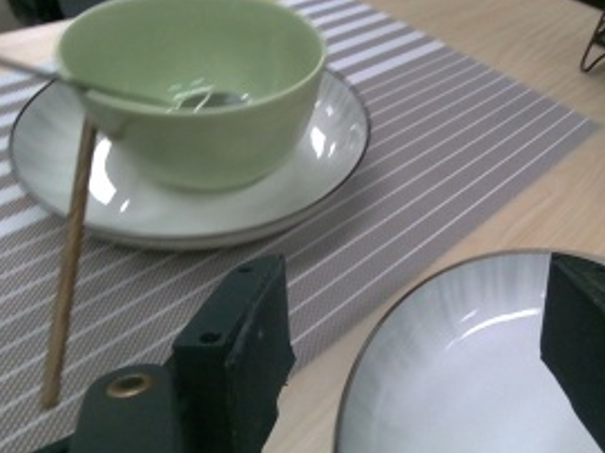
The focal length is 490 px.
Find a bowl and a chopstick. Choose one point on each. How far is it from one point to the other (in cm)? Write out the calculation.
Bowl: pixel (170, 45), depth ~ 27.0 cm
Chopstick: pixel (59, 331), depth ~ 16.3 cm
Difference across the image ~ 14.4 cm
Depth difference = 27.0 - 16.3 = 10.7 cm
Distance = sqrt(difference across the image**2 + depth difference**2) = sqrt(14.4**2 + 10.7**2) = 17.9 cm
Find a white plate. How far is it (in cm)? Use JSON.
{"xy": [146, 215], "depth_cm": 25.0}
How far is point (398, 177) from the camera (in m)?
0.29
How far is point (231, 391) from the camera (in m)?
0.07
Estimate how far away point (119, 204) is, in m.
0.25
